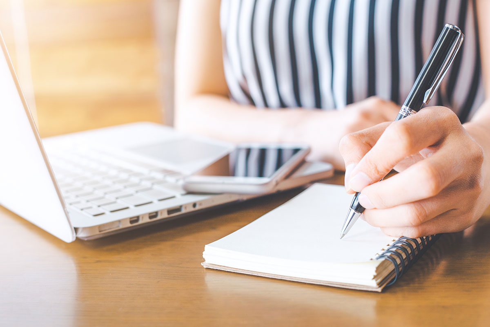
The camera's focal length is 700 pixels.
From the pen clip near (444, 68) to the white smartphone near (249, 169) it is 0.165 meters.
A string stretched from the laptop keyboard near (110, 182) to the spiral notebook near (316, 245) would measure 0.190 meters.
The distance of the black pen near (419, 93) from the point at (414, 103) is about 0.007 meters.
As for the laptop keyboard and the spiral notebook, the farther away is the laptop keyboard.
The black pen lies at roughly 0.410 meters from the camera.
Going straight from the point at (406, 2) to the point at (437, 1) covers 0.028 meters.
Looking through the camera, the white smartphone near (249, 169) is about 0.511 meters away.
